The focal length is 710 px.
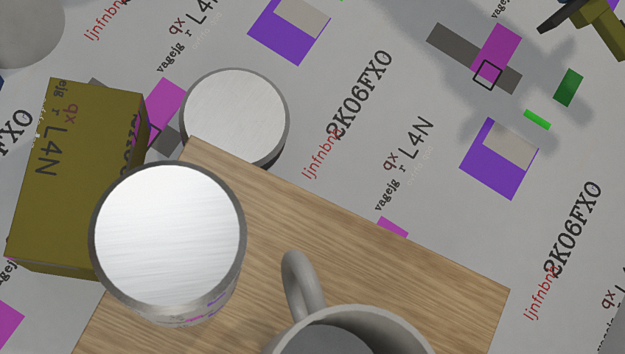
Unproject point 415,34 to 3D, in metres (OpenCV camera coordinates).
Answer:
(0.090, -0.124, 0.621)

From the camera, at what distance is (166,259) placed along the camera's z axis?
32.8 centimetres

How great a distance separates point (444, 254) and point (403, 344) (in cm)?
22.3

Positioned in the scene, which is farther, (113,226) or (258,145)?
(258,145)

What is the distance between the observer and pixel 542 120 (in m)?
0.615

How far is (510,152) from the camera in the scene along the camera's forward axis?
604mm

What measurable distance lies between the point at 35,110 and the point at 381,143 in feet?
0.909

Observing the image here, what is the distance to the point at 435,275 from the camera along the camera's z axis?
456 millimetres

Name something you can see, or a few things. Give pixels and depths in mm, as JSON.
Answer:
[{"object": "box", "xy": [74, 173], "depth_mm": 473}, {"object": "can", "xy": [237, 115], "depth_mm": 543}, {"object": "mug", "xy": [340, 327], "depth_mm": 429}]

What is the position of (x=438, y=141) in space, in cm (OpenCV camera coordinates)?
(10.6, -2.9, 59.7)

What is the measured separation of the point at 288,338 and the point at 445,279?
0.543ft

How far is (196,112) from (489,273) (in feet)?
0.871

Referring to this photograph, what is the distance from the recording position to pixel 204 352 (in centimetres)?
42.5

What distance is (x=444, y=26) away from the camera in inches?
24.66

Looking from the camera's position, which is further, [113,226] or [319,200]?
[319,200]

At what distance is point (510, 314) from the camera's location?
0.567 m

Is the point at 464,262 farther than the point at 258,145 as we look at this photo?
Yes

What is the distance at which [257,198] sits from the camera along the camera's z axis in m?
0.454
